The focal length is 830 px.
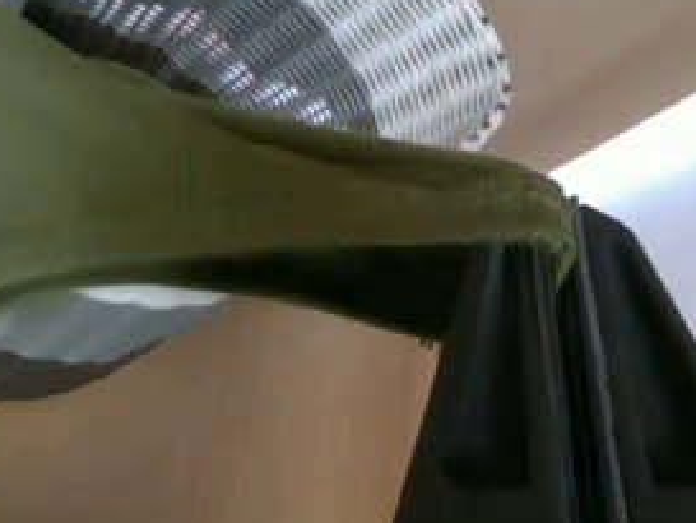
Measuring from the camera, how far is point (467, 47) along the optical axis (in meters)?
0.73

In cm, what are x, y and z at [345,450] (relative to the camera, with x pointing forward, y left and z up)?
(97.7, -0.2, -21.9)

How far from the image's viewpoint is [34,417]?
2.580ft

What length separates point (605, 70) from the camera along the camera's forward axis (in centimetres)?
101.0

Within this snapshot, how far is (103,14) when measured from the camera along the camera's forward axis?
2.620ft

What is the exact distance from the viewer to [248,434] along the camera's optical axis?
90.9 centimetres

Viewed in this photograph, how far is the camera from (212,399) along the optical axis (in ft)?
2.95

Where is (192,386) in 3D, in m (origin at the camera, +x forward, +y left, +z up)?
(0.889, 0.152, -0.128)

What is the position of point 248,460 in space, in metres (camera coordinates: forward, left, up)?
(0.898, 0.098, -0.208)

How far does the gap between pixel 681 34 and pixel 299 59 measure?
461mm

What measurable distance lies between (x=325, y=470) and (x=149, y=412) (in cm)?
21.1

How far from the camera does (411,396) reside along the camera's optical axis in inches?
42.37

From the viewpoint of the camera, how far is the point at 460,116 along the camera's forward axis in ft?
2.38

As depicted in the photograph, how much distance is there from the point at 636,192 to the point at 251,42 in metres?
0.50

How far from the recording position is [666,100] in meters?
1.00
